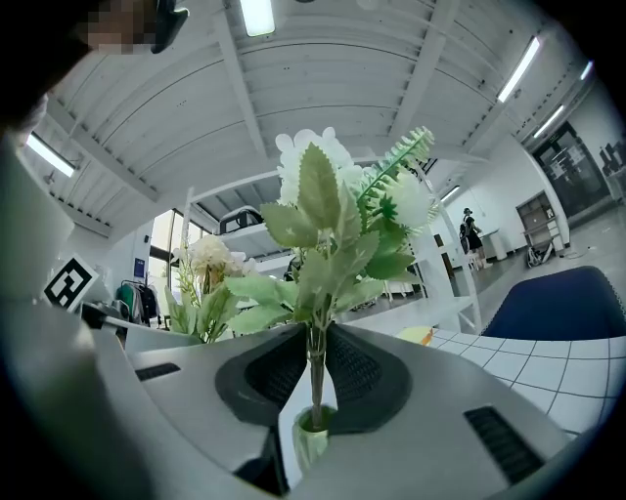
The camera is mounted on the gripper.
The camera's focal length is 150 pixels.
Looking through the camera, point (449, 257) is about 352.5 centimeters away.
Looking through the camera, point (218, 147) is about 147.8 centimeters away.
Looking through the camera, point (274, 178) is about 105.5 centimeters away.
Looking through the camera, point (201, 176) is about 173.3 centimeters away.
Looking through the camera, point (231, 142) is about 146.9 centimeters away.
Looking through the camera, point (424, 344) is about 27.7 centimeters away.
